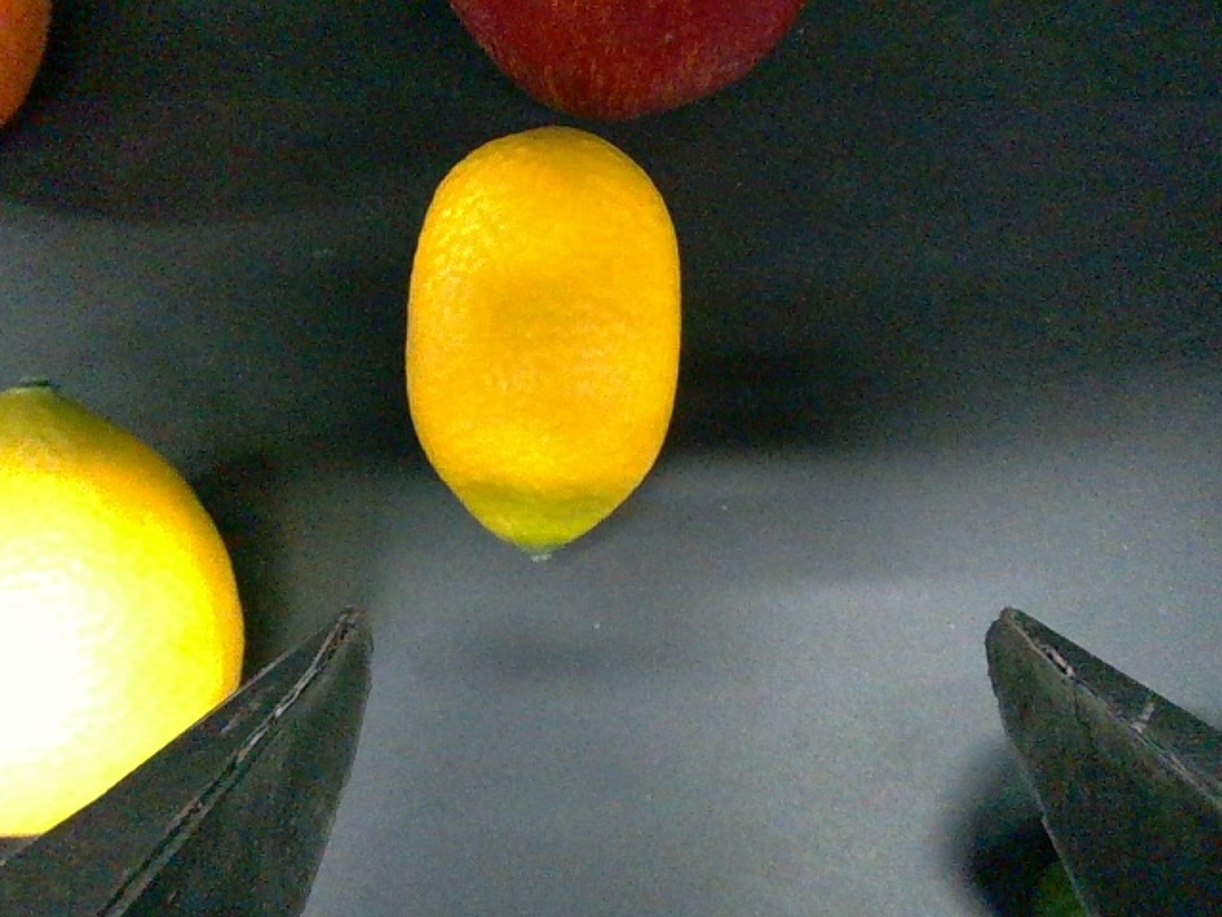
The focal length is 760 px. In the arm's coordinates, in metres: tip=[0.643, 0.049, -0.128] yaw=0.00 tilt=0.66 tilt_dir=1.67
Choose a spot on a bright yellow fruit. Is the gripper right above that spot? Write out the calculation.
Bright yellow fruit: at (94, 614)
Spot straight below the gripper: (668, 609)
Offset right in the picture ≈ -0.093 m
Offset up in the picture ≈ -0.001 m
Picture right, in the arm's axes = (cos(yaw), sin(yaw)) = (cos(0.00), sin(0.00)) = (1.000, 0.000)
Picture up, in the arm's axes = (-sin(yaw), cos(yaw)) = (0.000, 1.000)
Move = offset right × picture right + offset up × picture up = -0.093 × (1.000, 0.000) + (-0.001) × (0.000, 1.000) = (-0.093, -0.001) m
Target = tip + move = (0.643, 0.049) + (-0.093, -0.001) = (0.550, 0.048) m
Length of the move = √((-0.093)² + (-0.001)²) = 0.093 m
Lined up (within 0.02 m)? 0.093 ≥ 0.02, so no
